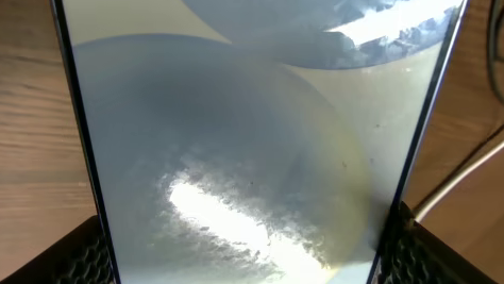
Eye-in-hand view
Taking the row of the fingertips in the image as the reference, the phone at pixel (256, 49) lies above it.
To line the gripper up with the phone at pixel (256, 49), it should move 0.6cm to the right and 5.4cm up.
